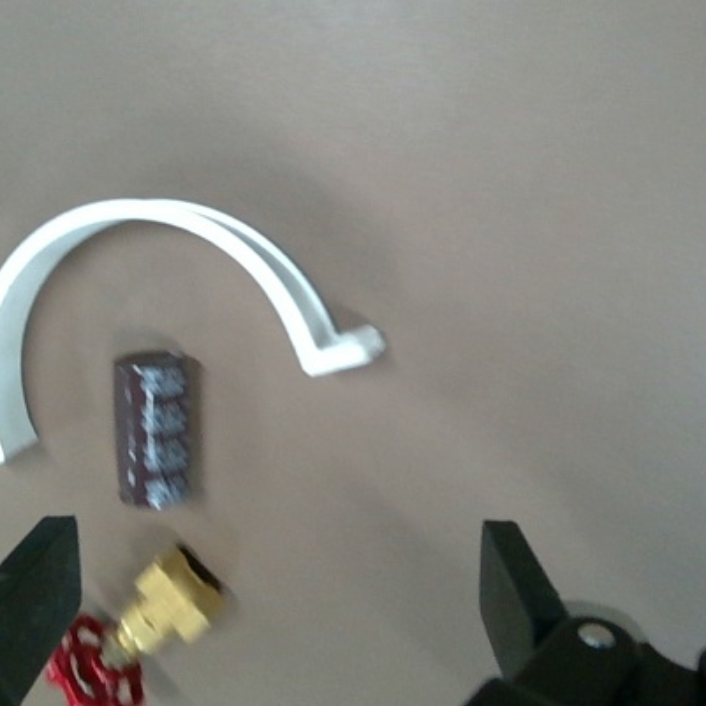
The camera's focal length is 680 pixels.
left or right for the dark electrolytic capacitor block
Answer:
left
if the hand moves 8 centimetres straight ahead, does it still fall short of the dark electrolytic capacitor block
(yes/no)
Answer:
yes
